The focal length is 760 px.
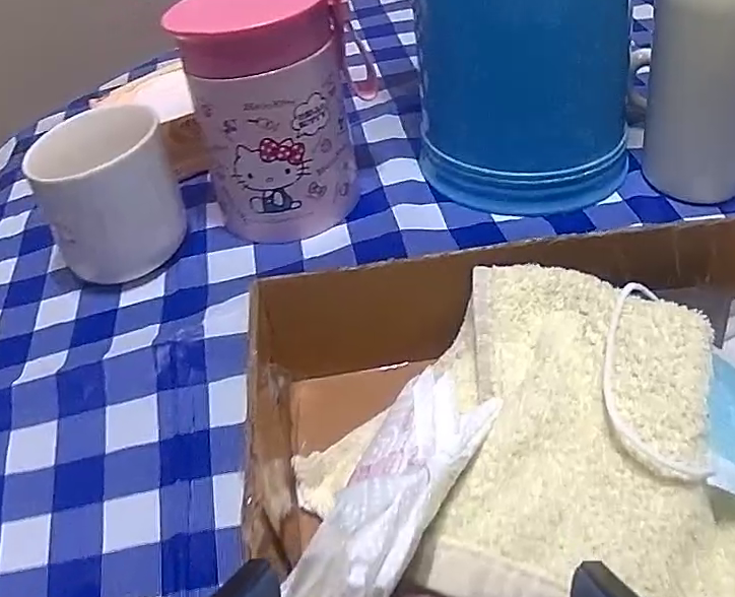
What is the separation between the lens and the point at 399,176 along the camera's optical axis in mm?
473

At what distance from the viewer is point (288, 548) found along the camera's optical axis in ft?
0.860

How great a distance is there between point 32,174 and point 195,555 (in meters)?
0.227

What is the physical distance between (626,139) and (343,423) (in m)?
0.265

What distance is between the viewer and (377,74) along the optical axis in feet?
1.927

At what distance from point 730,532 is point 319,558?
134mm

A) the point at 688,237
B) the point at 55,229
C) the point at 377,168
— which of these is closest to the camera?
the point at 688,237

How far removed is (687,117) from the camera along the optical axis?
1.289ft

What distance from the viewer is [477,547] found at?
22.5 cm

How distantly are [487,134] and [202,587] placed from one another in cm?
27.7

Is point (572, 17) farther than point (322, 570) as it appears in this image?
Yes

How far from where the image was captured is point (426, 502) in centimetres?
20.7

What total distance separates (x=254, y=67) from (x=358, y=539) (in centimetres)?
26.4

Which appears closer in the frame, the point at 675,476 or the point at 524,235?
the point at 675,476

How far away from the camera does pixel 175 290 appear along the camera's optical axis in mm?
421

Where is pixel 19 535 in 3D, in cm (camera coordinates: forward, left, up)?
(31.0, 16.2, -10.4)

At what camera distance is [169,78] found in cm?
51.5

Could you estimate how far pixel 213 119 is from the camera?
39.4 centimetres

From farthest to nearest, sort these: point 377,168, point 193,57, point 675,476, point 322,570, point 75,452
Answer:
point 377,168 → point 193,57 → point 75,452 → point 675,476 → point 322,570

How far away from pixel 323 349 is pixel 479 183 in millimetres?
153

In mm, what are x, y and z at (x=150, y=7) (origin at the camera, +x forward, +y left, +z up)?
(1049, 327, 441)

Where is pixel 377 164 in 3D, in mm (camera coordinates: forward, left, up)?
(486, -5, 87)

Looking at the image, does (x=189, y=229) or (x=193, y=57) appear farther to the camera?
(x=189, y=229)
